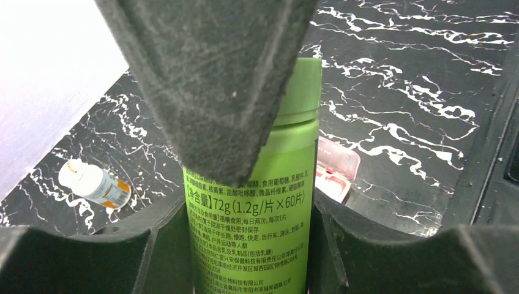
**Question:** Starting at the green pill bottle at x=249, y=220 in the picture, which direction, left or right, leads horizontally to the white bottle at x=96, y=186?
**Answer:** left

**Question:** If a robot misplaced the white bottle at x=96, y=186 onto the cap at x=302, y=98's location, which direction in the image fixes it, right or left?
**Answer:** left

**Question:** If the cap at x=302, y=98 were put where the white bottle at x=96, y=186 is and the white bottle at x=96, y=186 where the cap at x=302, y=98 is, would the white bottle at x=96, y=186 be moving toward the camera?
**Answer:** yes

